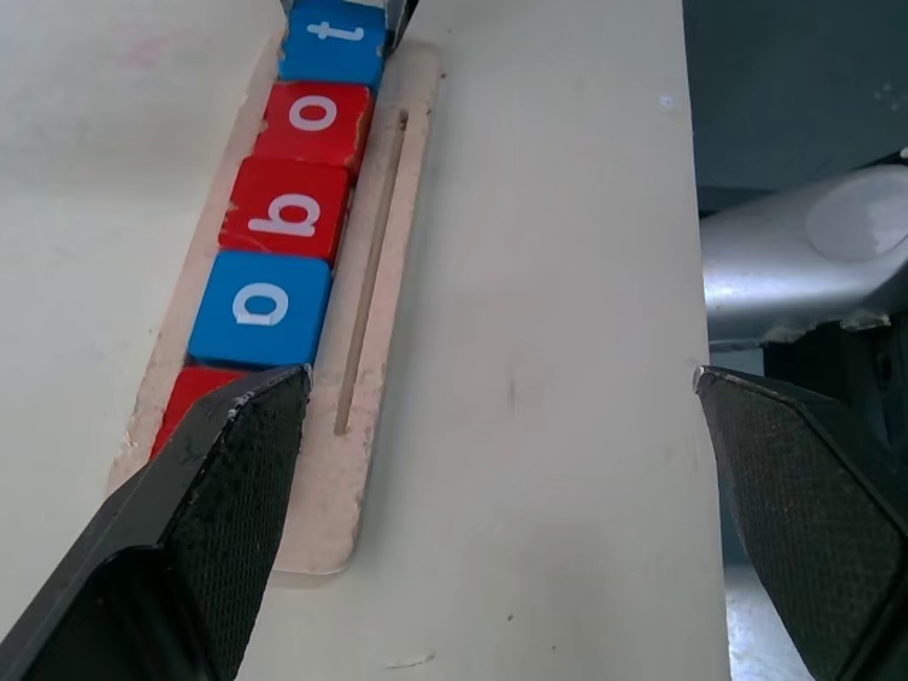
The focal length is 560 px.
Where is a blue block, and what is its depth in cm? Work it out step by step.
Pixel: (260, 318)
Endpoints: (202, 303), (322, 317)
Size in the image = sqrt((322 - 202)^2 + (317 - 303)^2) = 121 px
True size ≈ 3.1 cm
Distance = focal length * true size / size in the image = 560 * 3.1 / 121 = 14.3 cm
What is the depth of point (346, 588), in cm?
12.8
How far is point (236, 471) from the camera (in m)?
0.07
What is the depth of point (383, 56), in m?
0.18
